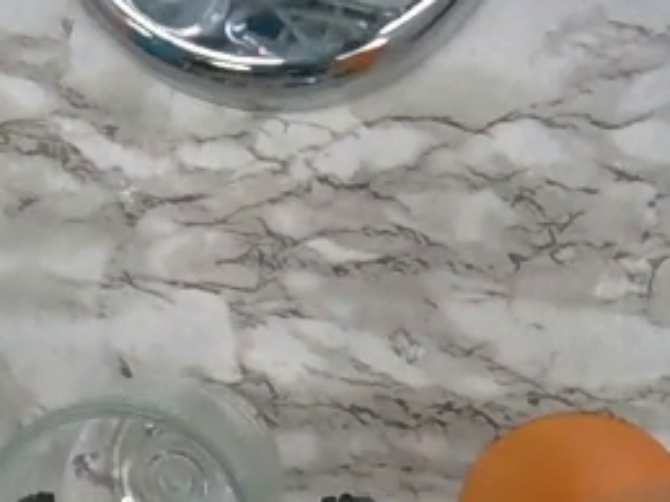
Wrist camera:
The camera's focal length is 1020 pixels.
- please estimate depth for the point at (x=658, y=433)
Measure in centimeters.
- 32.2cm
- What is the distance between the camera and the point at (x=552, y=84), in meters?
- 0.325m
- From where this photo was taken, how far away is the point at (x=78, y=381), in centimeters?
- 32.6cm
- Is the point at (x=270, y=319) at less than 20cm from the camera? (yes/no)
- No
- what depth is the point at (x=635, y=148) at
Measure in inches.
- 12.8in
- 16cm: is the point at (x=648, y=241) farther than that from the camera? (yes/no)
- Yes
